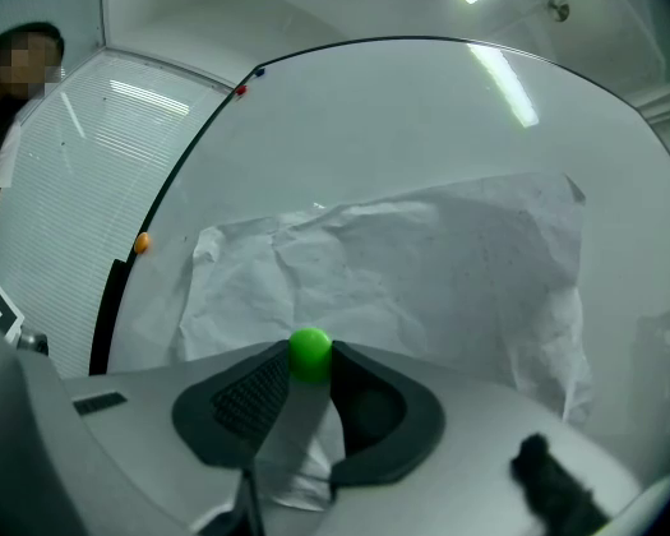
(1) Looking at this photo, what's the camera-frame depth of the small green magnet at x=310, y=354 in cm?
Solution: 10.9
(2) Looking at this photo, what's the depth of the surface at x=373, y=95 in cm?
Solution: 18.0
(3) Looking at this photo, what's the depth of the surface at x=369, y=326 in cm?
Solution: 11.0
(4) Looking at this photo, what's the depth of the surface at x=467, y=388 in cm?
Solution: 10.4
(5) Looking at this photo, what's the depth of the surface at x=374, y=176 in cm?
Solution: 14.1
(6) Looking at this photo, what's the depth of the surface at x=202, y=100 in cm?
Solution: 76.6
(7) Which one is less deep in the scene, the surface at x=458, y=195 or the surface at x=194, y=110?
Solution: surface at x=458, y=195
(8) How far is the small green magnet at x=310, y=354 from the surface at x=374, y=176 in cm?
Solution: 13.4
